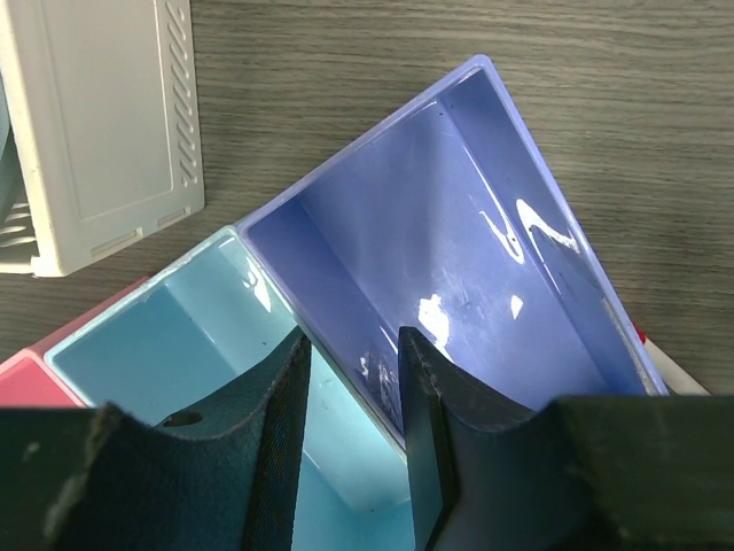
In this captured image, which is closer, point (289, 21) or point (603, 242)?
point (289, 21)

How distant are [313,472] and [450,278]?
0.360ft

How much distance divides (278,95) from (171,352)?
0.358 ft

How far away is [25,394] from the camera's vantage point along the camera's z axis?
0.191m

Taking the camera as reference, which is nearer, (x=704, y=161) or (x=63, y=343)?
(x=63, y=343)

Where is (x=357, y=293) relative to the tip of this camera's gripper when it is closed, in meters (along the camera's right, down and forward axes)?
(-0.001, -0.012, 0.033)

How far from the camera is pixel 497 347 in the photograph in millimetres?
194

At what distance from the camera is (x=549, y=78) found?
0.549 ft

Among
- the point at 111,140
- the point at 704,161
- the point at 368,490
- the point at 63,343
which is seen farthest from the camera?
the point at 368,490

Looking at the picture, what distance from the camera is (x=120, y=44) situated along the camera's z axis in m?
0.126

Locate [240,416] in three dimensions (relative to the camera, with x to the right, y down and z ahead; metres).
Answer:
(-0.021, 0.023, 0.075)

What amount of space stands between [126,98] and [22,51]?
3.8 centimetres

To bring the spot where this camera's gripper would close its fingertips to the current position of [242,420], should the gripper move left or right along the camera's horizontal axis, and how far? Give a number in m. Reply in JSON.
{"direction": "left", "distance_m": 0.016}

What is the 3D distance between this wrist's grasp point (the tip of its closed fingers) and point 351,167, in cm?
6.6

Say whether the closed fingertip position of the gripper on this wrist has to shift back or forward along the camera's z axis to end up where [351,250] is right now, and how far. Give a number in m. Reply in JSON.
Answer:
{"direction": "forward", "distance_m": 0.034}

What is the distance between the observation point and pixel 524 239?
0.177m

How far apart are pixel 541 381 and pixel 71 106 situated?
191 mm

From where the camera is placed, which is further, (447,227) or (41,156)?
(447,227)

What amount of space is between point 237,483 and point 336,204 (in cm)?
13.4

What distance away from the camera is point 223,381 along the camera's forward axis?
0.626 ft

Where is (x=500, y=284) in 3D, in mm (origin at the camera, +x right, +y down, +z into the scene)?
(55, 2, 186)

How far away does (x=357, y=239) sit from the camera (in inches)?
7.13

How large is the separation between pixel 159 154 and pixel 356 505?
0.574 feet

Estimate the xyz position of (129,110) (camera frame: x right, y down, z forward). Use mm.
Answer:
(-71, -50, 132)

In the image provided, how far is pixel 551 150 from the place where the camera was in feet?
0.576

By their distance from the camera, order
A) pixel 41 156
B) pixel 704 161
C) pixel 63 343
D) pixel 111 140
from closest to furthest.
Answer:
1. pixel 41 156
2. pixel 111 140
3. pixel 63 343
4. pixel 704 161

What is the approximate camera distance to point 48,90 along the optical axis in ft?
0.330
